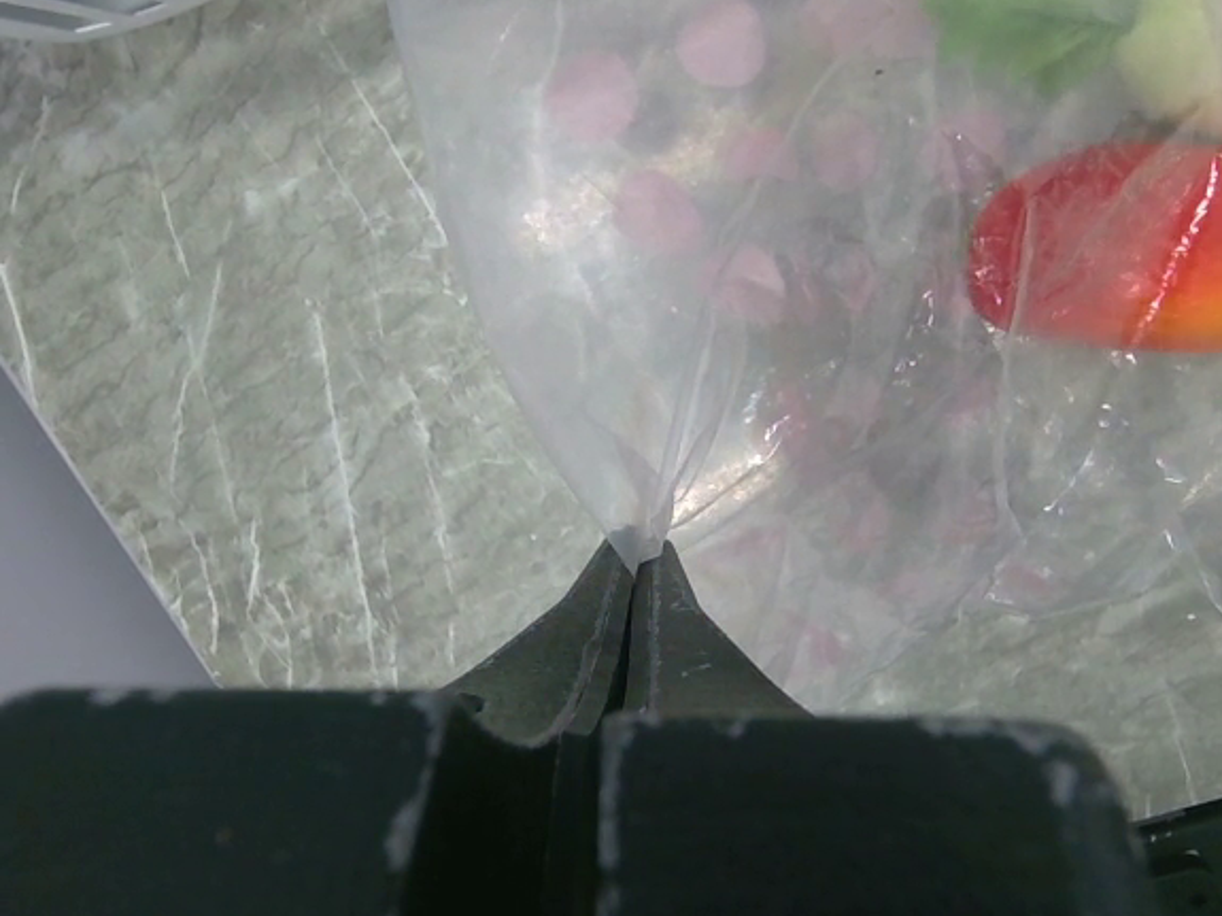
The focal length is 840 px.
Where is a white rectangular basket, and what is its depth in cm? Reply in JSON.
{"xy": [49, 3], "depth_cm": 22.9}
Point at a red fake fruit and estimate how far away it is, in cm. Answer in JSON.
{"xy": [1121, 247], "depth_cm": 25.0}
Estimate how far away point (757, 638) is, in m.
0.322
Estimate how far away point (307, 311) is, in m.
0.306
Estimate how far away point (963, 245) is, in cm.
26.3
